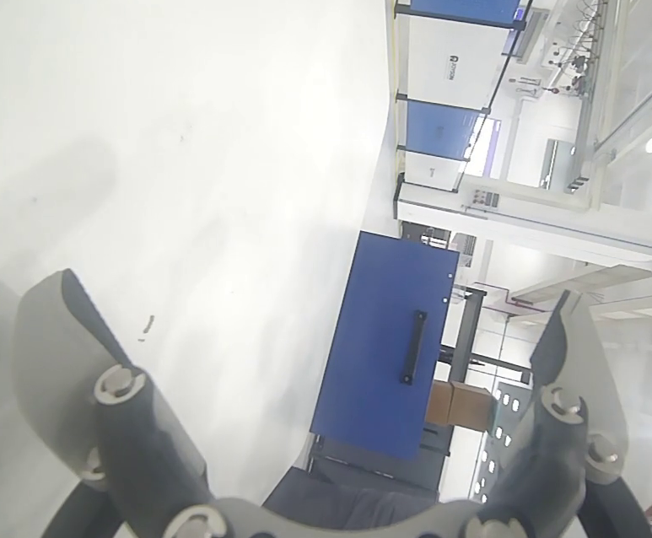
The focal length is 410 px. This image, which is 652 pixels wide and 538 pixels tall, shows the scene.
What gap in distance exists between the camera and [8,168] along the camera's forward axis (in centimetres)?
10.2

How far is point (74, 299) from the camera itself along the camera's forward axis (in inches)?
3.87

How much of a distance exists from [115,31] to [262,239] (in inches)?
6.50

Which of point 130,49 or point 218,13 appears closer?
point 130,49

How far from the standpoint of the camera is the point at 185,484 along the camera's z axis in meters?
0.071

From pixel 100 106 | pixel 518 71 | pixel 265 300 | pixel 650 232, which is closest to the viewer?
pixel 100 106

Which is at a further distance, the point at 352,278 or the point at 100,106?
the point at 352,278

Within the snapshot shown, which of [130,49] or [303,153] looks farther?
[303,153]

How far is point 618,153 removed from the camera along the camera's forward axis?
556.4 cm

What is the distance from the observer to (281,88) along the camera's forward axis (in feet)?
0.815

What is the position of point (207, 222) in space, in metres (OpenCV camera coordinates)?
(-0.058, -0.023, 0.203)

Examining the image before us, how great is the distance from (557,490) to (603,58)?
7.113m

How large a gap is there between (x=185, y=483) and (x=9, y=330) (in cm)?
7.7

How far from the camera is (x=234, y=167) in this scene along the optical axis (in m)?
0.216

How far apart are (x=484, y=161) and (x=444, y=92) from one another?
2.353 metres

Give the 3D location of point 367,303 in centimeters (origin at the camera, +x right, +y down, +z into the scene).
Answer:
(8.1, 6.6, 78.6)

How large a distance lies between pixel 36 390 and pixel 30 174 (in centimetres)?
5.8

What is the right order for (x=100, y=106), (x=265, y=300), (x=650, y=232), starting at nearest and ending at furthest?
(x=100, y=106) < (x=265, y=300) < (x=650, y=232)

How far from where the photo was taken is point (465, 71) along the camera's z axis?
417.5 cm

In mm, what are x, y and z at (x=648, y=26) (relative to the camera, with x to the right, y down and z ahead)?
(4437, -3361, 5081)

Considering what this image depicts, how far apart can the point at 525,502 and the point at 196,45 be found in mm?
182

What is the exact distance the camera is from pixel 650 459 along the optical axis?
5051 mm

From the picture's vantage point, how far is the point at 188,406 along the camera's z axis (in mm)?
227
